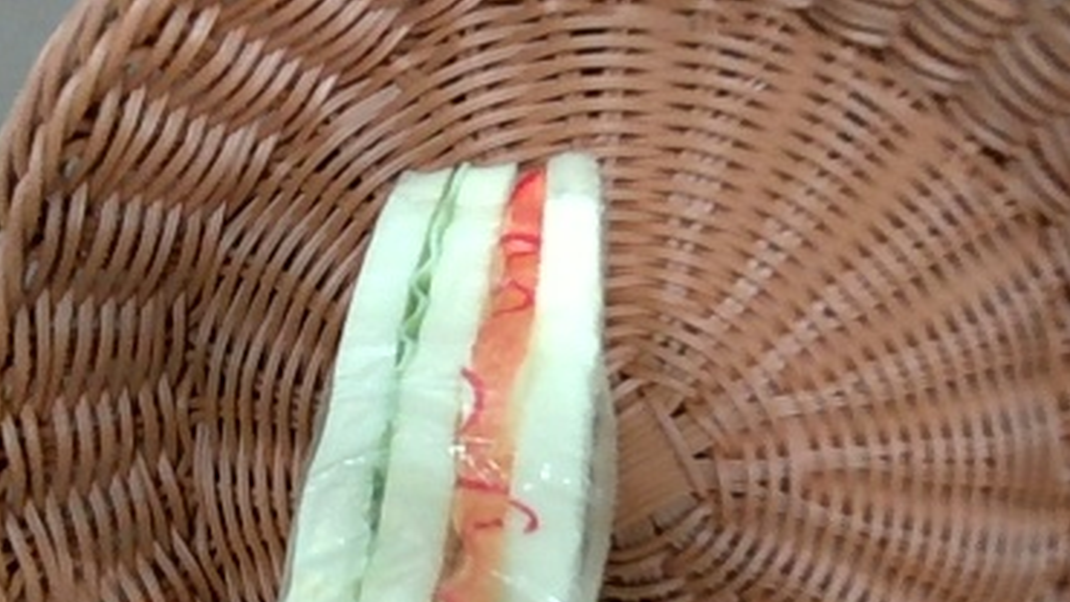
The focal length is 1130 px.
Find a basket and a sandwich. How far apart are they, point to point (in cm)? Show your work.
Basket: pixel (1007, 386), depth ~ 26.0 cm
Sandwich: pixel (435, 557), depth ~ 18.8 cm
Difference in the image plane ~ 12.9 cm
Depth difference = 26.0 - 18.8 = 7.2 cm
Total distance = sqrt(difference in the image plane**2 + depth difference**2) = sqrt(12.9**2 + 7.2**2) = 14.8 cm
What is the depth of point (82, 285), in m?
0.245
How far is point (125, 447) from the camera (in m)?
0.266
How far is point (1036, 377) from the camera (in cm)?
26.0
